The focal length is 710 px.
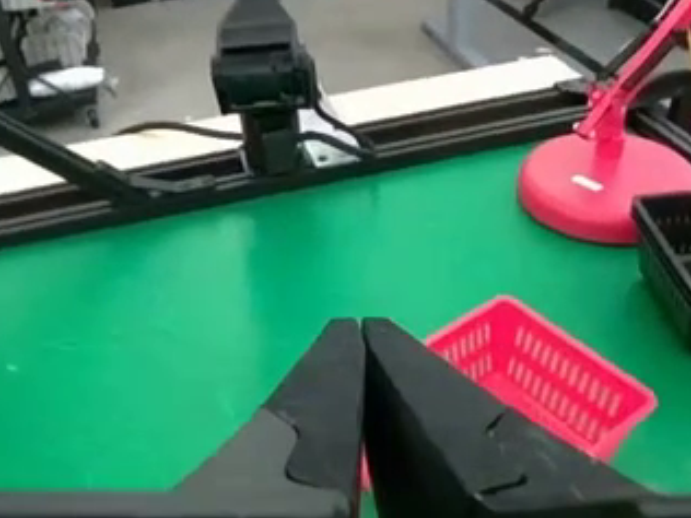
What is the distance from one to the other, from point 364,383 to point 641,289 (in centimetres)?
49.9

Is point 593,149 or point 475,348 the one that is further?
point 593,149

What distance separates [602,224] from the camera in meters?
0.57

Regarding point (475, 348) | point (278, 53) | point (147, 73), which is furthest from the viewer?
point (147, 73)

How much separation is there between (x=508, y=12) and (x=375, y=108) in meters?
2.47

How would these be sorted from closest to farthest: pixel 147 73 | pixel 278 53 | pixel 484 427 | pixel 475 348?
pixel 484 427 → pixel 475 348 → pixel 278 53 → pixel 147 73

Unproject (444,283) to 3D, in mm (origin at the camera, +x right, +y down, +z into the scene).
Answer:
(74, 18, 551)

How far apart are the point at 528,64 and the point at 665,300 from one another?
1.418ft

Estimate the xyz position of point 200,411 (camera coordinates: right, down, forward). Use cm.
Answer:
(-9.6, 10.0, 46.3)

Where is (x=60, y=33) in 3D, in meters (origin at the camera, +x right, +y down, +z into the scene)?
(-1.071, -0.845, 2.531)

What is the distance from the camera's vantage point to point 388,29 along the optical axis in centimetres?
295.1

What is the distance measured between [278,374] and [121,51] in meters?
2.74

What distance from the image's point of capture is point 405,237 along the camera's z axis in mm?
596

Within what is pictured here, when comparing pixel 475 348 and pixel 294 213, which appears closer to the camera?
pixel 475 348

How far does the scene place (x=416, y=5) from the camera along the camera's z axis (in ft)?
10.26

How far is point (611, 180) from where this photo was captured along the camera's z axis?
600 mm

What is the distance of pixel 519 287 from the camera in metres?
0.54

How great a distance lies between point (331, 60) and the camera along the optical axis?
2.76 meters

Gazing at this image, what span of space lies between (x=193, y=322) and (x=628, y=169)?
1.247 feet

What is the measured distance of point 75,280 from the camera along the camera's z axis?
57.2cm

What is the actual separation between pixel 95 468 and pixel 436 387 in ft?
1.33

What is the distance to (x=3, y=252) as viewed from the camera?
606 millimetres

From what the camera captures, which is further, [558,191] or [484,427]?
[558,191]
